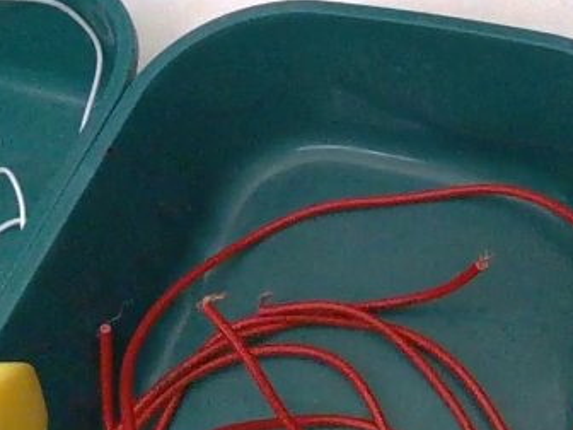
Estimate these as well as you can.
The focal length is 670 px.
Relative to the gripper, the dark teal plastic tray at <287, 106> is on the left.
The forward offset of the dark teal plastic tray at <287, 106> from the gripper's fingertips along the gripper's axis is 152 mm.
